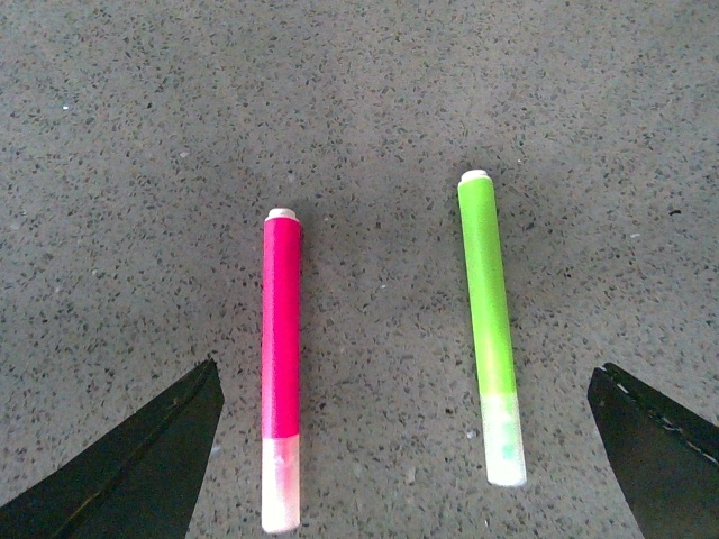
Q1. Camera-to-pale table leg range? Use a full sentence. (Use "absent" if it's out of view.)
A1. absent

Q2. does the camera sit more than 50 centimetres from the spot at <363, 265>
Yes or no?
A2. No.

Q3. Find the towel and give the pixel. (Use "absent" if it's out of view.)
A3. absent

Q4. Estimate how far from the lens the pink pen is. Use a full sentence. (Use "absent" if it's out of view.)
A4. In camera coordinates, the pink pen has a depth of 18.0 centimetres.

